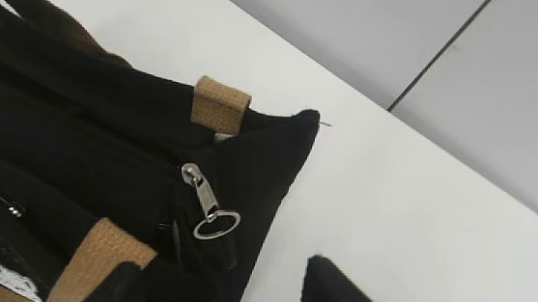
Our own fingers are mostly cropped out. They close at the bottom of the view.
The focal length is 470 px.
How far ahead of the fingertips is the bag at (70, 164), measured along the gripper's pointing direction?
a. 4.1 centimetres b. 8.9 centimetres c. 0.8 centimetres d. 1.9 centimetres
b.
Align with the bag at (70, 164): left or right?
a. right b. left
b.
